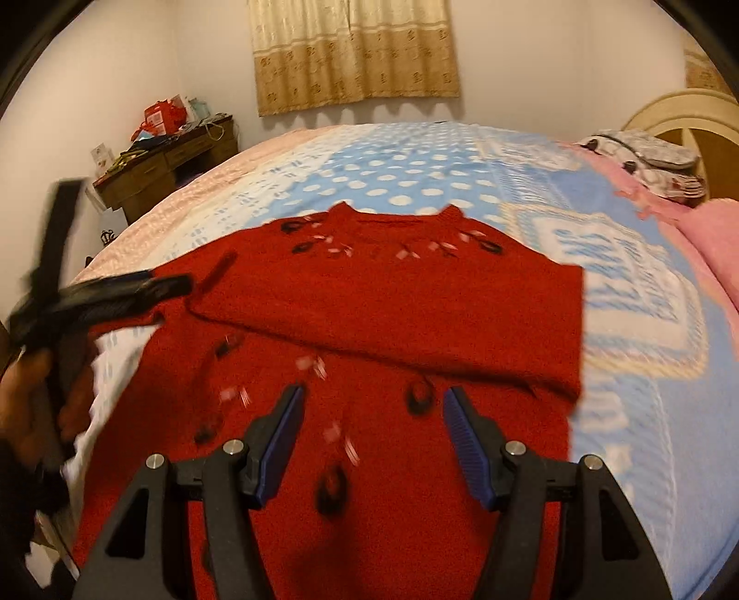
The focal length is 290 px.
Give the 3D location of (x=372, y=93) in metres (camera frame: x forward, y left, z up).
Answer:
(1.493, -0.003, 1.538)

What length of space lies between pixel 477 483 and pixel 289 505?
115 millimetres

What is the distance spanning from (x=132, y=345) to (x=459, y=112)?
211.5cm

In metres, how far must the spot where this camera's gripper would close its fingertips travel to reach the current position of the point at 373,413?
0.042

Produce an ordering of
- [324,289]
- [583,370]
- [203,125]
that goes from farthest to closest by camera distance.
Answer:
[203,125]
[324,289]
[583,370]

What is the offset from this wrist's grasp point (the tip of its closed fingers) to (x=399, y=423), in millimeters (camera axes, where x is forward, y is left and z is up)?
(30, -15, -26)

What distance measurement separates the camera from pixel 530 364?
0.525 ft

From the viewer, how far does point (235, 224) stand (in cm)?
40.3

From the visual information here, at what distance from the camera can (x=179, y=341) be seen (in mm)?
224

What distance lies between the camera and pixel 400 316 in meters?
0.208

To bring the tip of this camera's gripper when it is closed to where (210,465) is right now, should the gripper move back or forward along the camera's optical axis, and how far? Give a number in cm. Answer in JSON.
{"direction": "back", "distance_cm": 6.9}

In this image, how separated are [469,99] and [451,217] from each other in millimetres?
1848

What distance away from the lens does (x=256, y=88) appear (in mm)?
1572

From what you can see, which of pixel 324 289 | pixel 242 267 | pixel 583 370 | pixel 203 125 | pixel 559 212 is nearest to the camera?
pixel 583 370

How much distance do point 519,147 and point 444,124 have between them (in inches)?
18.44

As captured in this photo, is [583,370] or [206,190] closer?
[583,370]

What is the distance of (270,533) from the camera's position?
116mm

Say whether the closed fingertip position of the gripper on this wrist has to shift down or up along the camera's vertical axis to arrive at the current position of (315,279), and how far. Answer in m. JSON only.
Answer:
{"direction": "up", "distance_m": 0.072}

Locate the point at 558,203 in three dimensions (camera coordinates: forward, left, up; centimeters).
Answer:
(36.0, -30.2, 18.5)

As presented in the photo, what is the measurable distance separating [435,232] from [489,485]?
277mm

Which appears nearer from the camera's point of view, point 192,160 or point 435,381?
point 435,381

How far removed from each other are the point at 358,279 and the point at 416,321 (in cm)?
7.0

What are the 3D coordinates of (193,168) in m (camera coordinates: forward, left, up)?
(1.706, 1.427, 1.197)

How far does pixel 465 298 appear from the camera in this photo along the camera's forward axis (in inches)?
8.52

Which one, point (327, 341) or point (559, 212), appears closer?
point (327, 341)

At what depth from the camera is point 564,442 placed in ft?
0.424

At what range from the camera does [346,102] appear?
5.140 feet
